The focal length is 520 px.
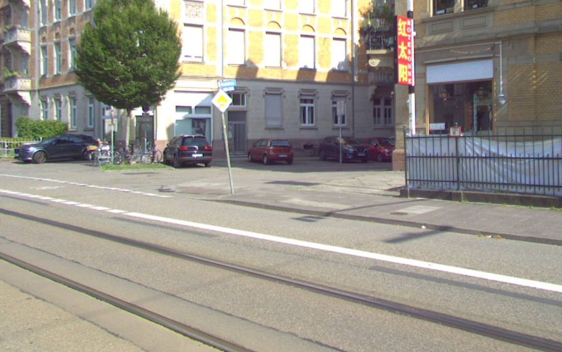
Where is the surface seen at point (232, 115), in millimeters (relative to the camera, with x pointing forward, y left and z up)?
(34584, 3110, 3885)

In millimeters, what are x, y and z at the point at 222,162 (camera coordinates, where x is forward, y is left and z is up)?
(34013, 3647, 888)

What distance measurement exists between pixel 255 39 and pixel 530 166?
27106mm

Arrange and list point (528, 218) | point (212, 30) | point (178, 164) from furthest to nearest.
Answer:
point (212, 30) → point (178, 164) → point (528, 218)

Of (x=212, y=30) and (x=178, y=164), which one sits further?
(x=212, y=30)

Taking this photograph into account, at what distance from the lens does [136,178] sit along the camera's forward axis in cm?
2204

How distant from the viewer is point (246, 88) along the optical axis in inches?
1363

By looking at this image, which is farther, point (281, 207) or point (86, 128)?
point (86, 128)

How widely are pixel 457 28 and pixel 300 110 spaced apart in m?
20.7

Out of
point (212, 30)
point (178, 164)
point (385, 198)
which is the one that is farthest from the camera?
point (212, 30)

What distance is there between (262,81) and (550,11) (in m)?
22.3

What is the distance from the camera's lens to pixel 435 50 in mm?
17426

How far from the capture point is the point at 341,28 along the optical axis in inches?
1462

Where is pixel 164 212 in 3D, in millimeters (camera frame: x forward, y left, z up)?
(11249, 2380, -714)

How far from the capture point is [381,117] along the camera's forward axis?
1535 inches

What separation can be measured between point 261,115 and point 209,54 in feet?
16.7

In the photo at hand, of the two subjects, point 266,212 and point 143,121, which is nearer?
point 266,212

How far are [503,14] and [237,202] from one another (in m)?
10.3

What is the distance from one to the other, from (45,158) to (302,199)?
22.4 metres

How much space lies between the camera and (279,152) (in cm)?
2926

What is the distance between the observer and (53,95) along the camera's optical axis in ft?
133

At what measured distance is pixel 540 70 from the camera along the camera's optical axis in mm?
15127

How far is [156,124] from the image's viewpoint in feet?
108
